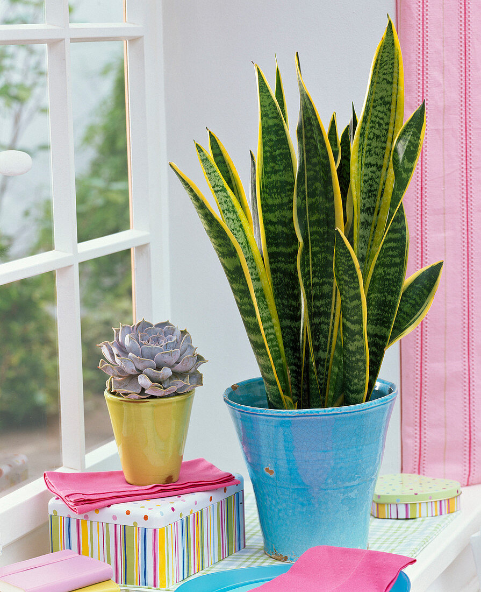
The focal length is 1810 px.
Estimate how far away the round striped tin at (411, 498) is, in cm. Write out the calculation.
Edge pixels: (372, 498), (460, 498)
Physical size: about 10.8 cm
Apparent size = 460 - 372 = 88 px
Distance = focal length * physical size / apparent size = 1810 * 10.8 / 88 = 222.1 cm
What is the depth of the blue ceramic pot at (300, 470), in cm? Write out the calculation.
Edge pixels: (264, 388), (264, 550)
Physical size: about 18.4 cm
Apparent size = 550 - 388 = 162 px
Distance = focal length * physical size / apparent size = 1810 * 18.4 / 162 = 205.6 cm
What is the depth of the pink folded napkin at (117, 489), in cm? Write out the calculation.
Edge pixels: (51, 492), (234, 476)
Physical size: about 21.2 cm
Apparent size = sqrt((234 - 51)^2 + (492 - 476)^2) = 184 px
Distance = focal length * physical size / apparent size = 1810 * 21.2 / 184 = 208.5 cm
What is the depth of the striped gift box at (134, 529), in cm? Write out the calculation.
Edge pixels: (50, 548), (244, 524)
Physical size: about 22.1 cm
Apparent size = sqrt((244 - 50)^2 + (548 - 524)^2) = 195 px
Distance = focal length * physical size / apparent size = 1810 * 22.1 / 195 = 205.1 cm
